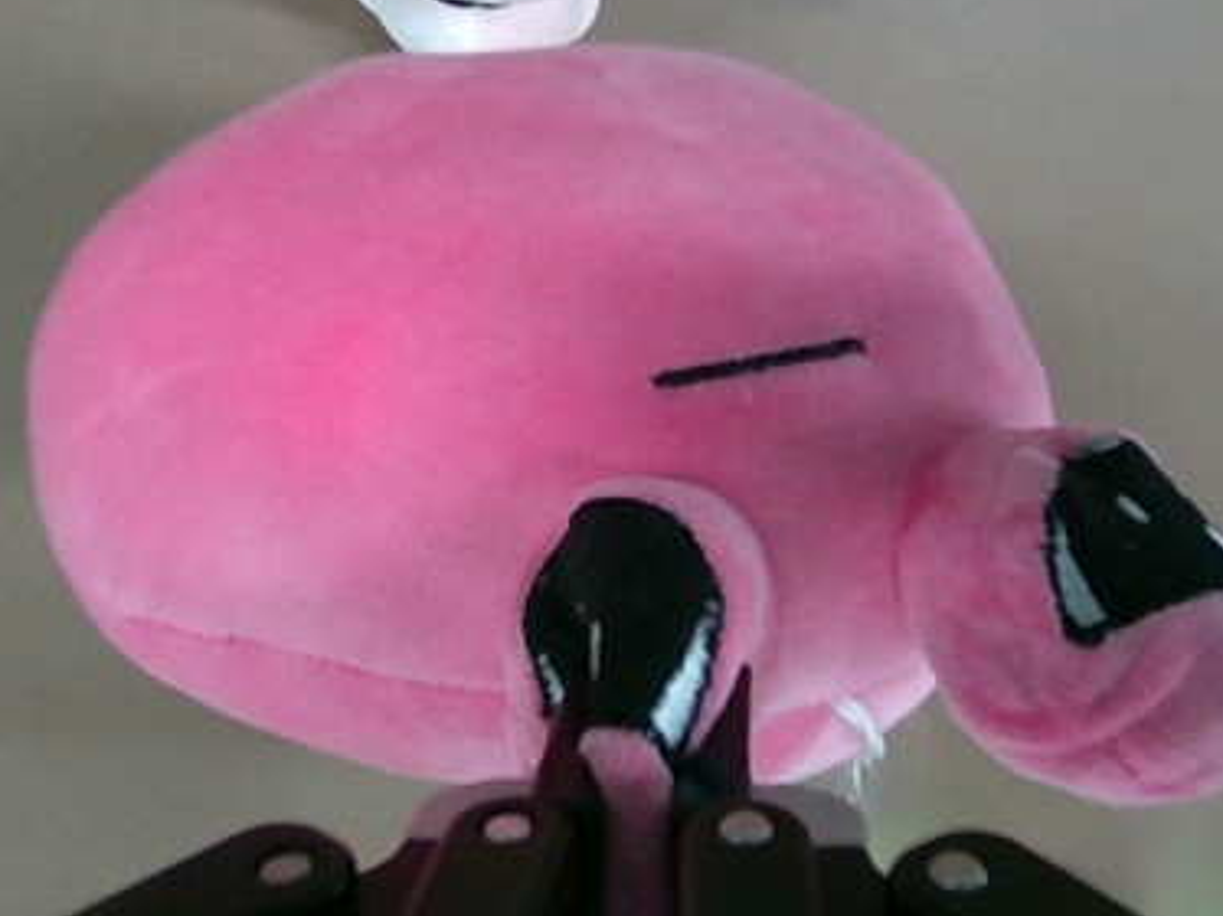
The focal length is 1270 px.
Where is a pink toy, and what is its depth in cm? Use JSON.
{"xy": [482, 384], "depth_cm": 18.0}
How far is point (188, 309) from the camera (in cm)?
18.6
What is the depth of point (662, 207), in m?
0.187
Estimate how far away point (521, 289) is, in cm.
18.3
